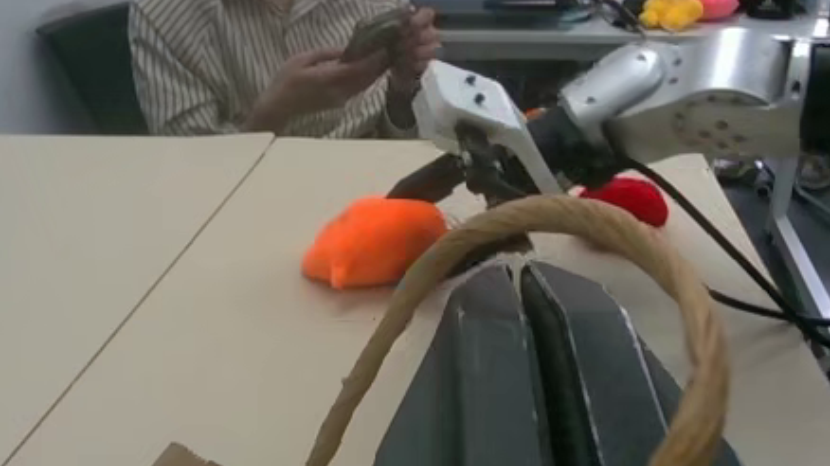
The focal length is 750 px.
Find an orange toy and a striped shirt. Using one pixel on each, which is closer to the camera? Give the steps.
Orange toy: pixel (379, 237), depth ≈ 49.0 cm
Striped shirt: pixel (211, 40), depth ≈ 92.1 cm
Comparison: 49.0 < 92.1
Answer: orange toy
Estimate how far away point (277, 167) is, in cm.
78.3
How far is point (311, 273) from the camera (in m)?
0.514
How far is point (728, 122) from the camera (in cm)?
38.5
